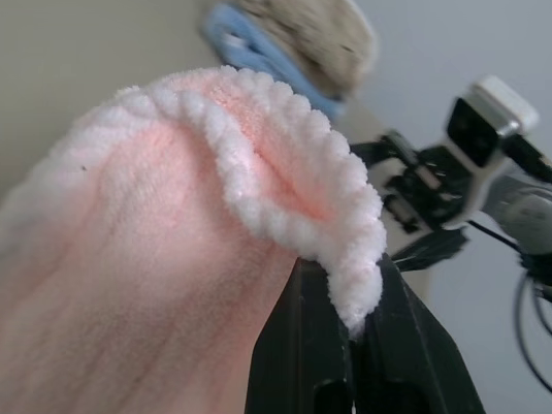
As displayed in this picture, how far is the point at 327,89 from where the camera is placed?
0.406 meters

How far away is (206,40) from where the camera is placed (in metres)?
0.415

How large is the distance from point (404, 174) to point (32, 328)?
250 mm

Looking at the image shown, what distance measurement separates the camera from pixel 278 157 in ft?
0.335

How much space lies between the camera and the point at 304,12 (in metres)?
0.377

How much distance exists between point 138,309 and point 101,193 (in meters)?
0.032

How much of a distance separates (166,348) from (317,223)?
4.8 cm

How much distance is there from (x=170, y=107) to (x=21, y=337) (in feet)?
0.221

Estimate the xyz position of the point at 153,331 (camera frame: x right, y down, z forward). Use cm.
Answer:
(-2.9, 3.0, 9.8)

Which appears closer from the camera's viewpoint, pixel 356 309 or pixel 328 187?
pixel 356 309

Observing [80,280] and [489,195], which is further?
[489,195]

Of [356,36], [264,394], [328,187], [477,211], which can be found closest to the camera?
[264,394]

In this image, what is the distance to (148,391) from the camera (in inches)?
3.83

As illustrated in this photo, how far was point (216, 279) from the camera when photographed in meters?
0.100

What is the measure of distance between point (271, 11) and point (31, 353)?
1.154 feet

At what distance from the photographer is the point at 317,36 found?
37.3 cm

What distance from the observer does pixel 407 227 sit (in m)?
0.299

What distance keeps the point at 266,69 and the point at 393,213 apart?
0.660 ft

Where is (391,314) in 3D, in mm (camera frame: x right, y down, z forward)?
(19, 17, 64)

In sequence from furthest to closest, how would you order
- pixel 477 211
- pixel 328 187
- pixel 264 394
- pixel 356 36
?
pixel 356 36
pixel 477 211
pixel 328 187
pixel 264 394

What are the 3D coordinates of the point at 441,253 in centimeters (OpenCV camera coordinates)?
(10.2, 2.9, 24.4)

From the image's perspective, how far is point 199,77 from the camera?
11.6 cm
